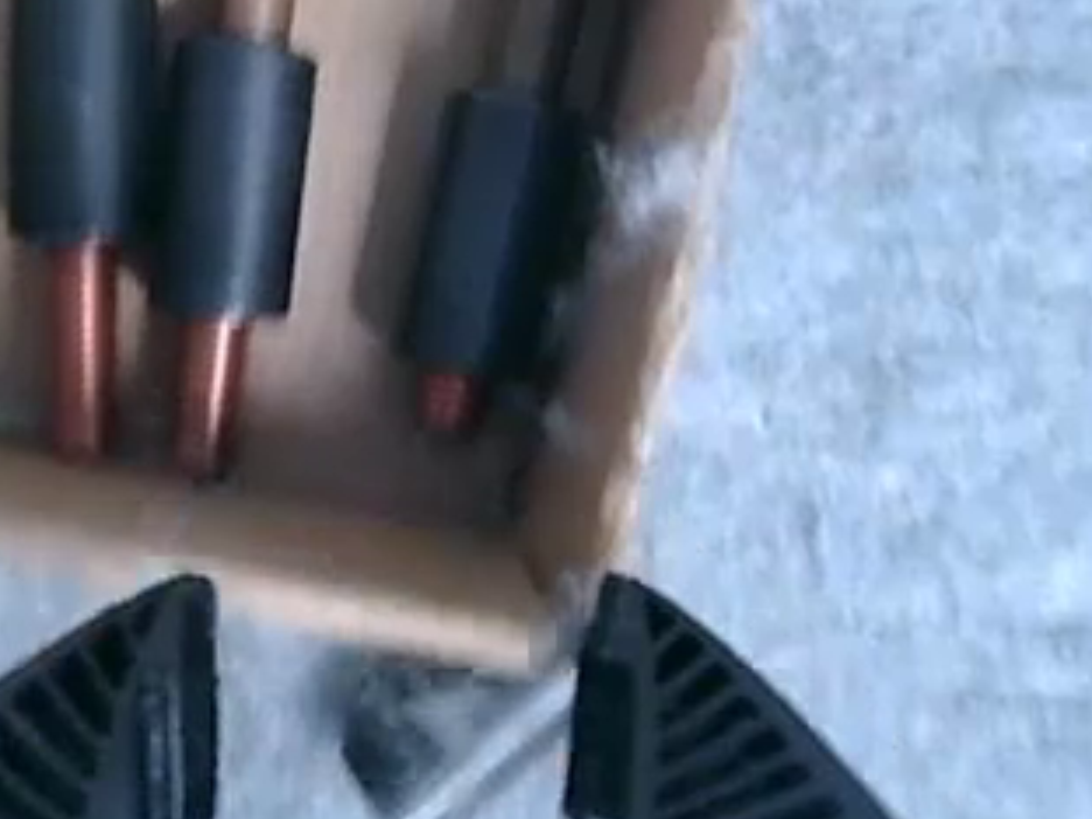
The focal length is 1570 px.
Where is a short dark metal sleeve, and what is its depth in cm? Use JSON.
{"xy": [82, 15], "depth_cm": 19.0}
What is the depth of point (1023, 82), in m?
0.206
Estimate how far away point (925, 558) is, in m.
0.208
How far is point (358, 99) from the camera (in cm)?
20.5
